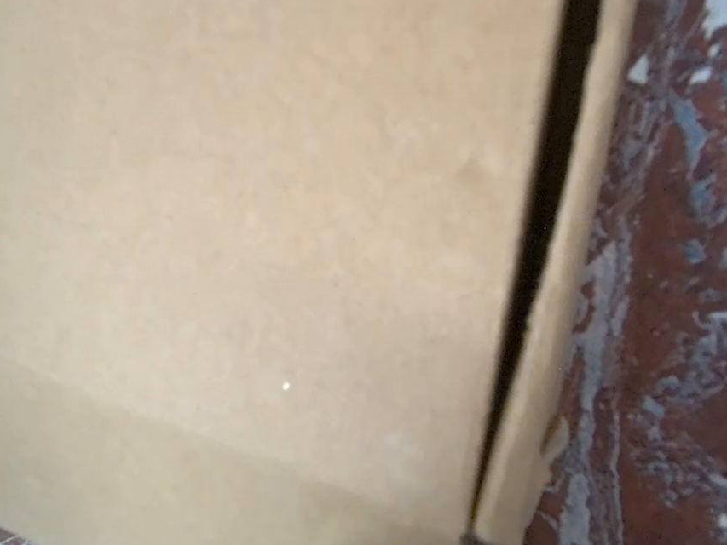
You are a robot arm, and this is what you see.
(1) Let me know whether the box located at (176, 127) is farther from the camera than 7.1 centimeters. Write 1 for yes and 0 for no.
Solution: 1
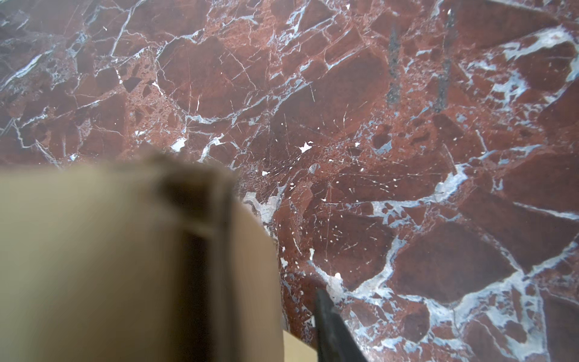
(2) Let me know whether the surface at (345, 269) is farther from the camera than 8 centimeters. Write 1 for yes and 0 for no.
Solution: 1
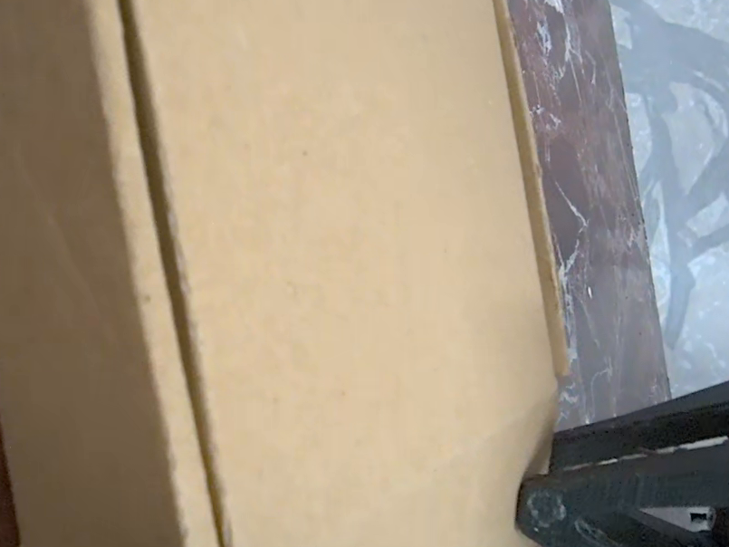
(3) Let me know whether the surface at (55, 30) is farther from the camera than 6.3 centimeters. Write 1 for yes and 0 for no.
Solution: 1
